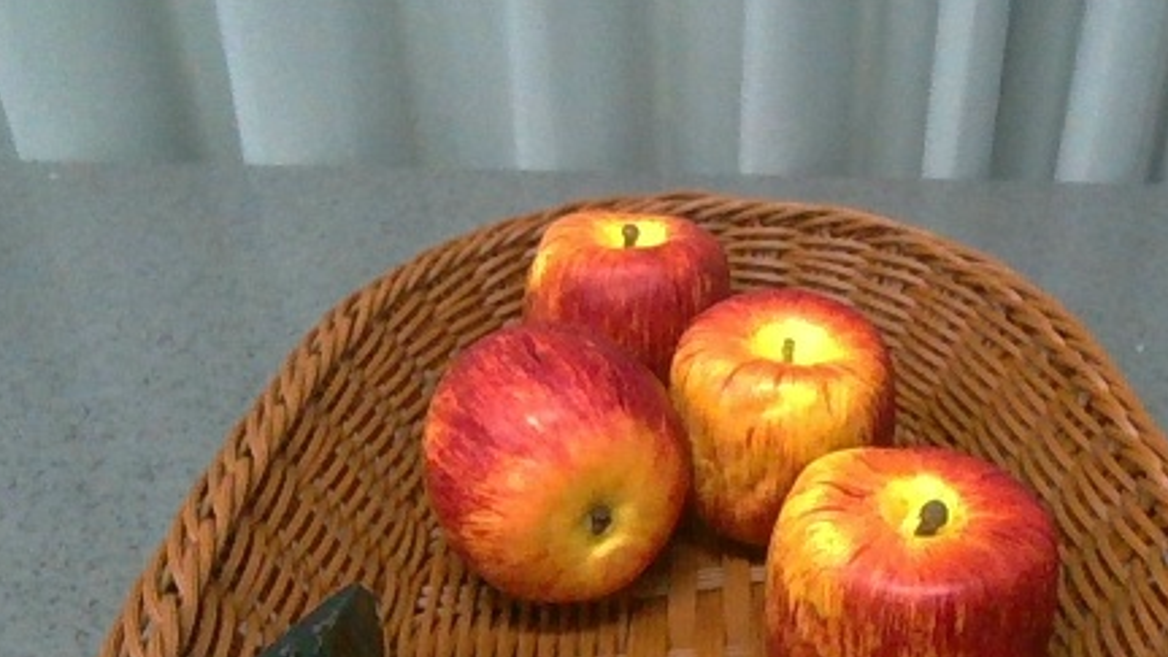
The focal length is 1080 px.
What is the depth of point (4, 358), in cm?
44.9
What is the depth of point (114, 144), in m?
0.661
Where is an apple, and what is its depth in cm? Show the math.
Pixel: (909, 601)
Edges: (766, 602), (1058, 602)
Span in the image = 1058 - 766 = 292 px
Physical span ≈ 6.6 cm
Distance = focal length · physical span / span in the image = 1080 · 6.6 / 292 = 24.4 cm
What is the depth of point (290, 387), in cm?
30.3
